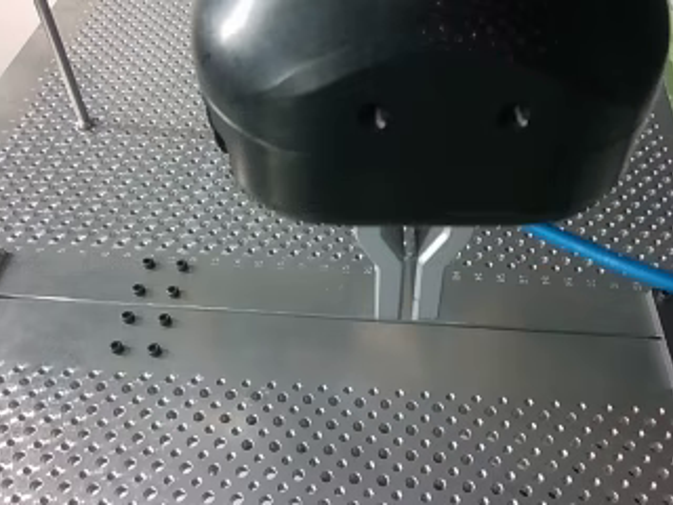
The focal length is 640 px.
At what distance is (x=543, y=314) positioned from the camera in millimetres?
542

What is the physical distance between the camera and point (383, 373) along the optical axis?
50.5cm

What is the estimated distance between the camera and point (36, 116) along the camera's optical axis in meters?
0.730

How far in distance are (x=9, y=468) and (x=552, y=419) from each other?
39.5 cm

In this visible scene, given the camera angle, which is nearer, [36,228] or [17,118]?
[36,228]

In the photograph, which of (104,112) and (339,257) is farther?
(104,112)

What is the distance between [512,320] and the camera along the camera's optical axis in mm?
538

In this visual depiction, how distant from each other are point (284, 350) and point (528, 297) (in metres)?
0.217

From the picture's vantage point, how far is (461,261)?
583 millimetres

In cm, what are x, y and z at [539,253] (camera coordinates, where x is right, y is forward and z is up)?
(18.9, 58.8, -0.1)

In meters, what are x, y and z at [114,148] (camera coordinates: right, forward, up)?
(-0.235, 0.692, 0.110)

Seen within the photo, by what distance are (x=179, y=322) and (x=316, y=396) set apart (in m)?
0.136

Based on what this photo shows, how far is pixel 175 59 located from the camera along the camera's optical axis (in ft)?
2.646

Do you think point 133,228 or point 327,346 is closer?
point 327,346

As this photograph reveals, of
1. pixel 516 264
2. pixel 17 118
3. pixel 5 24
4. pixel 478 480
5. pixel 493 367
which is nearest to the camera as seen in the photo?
pixel 478 480

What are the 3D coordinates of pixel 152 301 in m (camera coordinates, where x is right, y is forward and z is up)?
(-0.158, 0.554, -0.043)

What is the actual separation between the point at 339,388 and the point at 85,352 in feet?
0.679

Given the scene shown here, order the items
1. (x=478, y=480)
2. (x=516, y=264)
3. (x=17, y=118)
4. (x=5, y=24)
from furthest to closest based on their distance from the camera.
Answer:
(x=5, y=24) > (x=17, y=118) > (x=516, y=264) > (x=478, y=480)

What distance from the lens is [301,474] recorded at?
0.455 metres

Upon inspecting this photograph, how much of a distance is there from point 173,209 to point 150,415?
0.221 meters

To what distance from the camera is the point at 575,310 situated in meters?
0.545

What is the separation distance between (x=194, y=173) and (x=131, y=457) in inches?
12.08

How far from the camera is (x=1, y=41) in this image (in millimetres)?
1743
